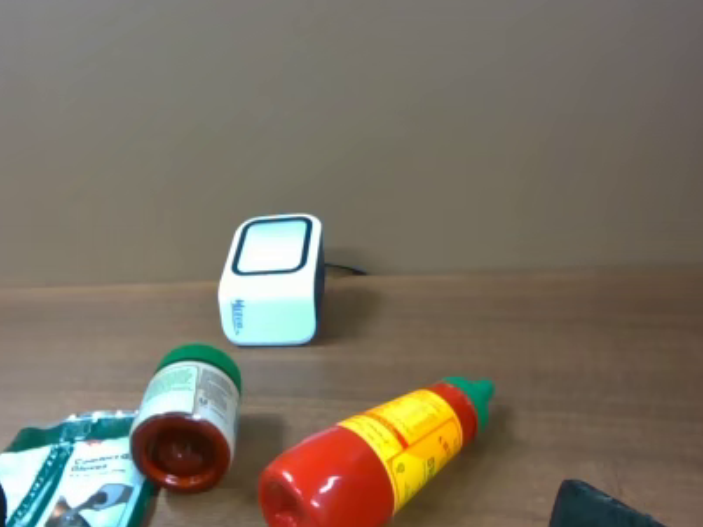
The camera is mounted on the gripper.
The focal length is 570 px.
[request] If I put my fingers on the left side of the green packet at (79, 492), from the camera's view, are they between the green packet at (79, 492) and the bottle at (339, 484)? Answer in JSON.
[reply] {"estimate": "no"}
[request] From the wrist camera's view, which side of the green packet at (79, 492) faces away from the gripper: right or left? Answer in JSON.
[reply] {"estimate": "left"}
